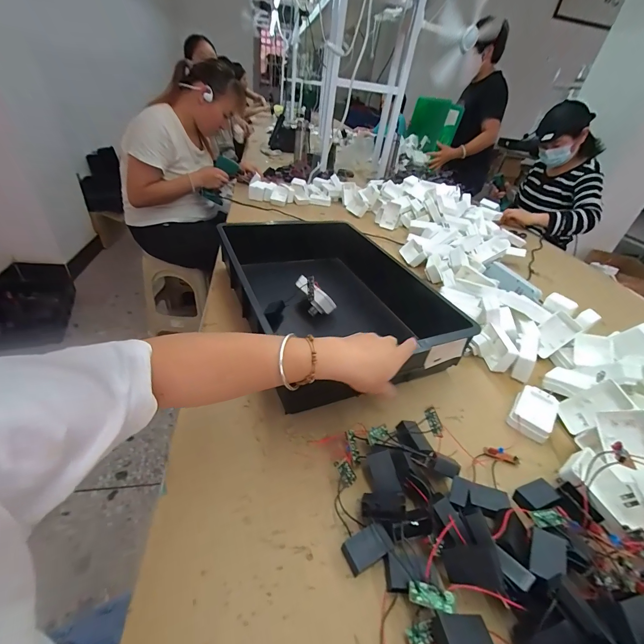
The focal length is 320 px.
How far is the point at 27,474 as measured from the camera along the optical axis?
0.628 ft

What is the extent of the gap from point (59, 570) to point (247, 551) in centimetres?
102.2

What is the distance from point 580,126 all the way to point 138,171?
1820 mm

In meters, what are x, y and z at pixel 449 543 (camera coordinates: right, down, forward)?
(0.129, 0.224, 0.318)

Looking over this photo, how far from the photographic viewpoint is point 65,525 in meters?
0.99

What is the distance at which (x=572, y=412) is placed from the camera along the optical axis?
0.52m

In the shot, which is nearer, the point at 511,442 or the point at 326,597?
the point at 326,597

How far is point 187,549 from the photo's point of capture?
31.2 cm

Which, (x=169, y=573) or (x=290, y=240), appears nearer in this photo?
(x=169, y=573)

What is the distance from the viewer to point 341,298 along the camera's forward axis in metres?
0.86

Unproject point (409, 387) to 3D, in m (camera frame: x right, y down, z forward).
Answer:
(0.148, 0.110, 0.534)

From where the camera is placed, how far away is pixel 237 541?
32.4cm

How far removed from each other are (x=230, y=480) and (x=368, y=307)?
1.926 feet

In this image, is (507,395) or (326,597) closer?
(326,597)

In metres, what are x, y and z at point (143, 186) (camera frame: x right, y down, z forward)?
(-0.661, -0.504, 1.168)

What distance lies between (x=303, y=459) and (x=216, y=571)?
141 mm

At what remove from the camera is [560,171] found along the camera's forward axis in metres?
1.54

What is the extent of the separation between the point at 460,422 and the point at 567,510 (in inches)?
6.01

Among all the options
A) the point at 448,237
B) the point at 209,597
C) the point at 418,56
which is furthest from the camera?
the point at 418,56

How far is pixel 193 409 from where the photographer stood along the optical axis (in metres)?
0.43

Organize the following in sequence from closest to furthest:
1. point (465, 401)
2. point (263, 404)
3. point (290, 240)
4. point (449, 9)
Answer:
point (263, 404)
point (465, 401)
point (290, 240)
point (449, 9)

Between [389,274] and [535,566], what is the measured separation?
0.64m

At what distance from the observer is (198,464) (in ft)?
1.24
